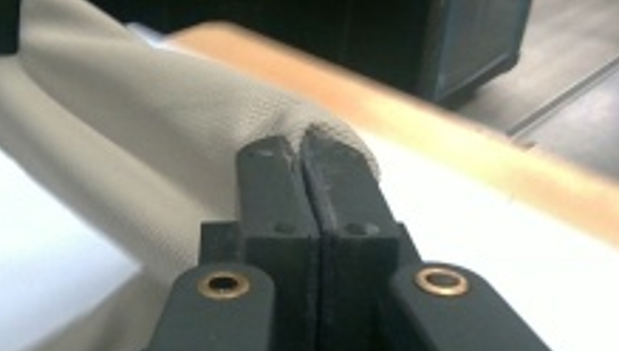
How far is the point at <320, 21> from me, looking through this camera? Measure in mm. Depth: 1450 mm.
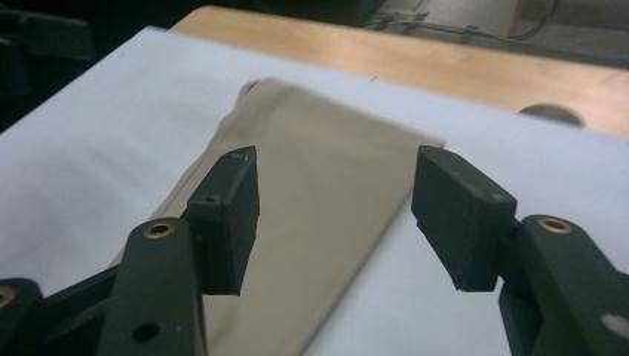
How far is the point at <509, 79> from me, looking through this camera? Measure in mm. Depth: 304 mm.
